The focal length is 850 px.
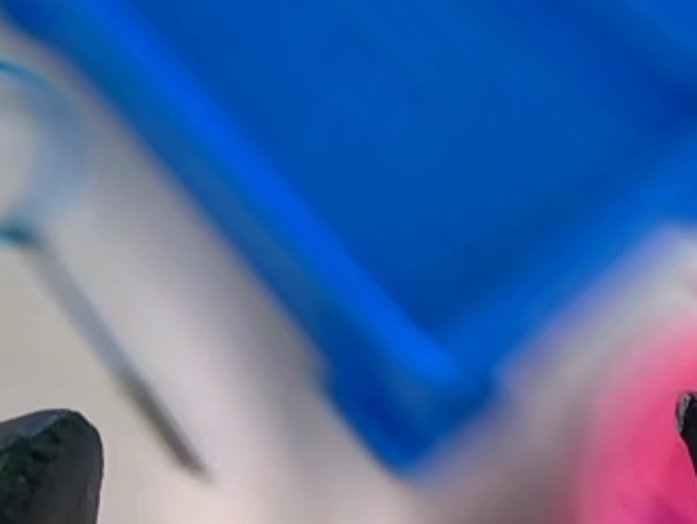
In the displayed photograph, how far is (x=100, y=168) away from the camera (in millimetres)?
288

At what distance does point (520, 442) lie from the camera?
24.5 cm

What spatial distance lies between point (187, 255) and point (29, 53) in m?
0.10

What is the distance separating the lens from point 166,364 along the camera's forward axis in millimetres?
258

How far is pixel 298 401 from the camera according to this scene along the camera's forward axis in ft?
0.83

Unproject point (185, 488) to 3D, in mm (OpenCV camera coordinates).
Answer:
(-47, 66, 241)

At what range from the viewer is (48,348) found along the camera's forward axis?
0.26m

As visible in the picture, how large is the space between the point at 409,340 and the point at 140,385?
3.55 inches

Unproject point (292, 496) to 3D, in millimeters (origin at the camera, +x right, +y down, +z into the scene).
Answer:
(-16, 68, 241)

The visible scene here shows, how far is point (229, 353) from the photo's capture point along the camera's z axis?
0.852ft

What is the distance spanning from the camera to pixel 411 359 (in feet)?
0.70

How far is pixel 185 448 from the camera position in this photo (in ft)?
0.81

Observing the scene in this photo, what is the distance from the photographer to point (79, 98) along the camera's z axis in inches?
11.79

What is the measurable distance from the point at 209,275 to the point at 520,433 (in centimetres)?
10.8

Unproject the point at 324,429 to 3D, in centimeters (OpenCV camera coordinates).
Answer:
(-0.7, 5.0, 24.9)
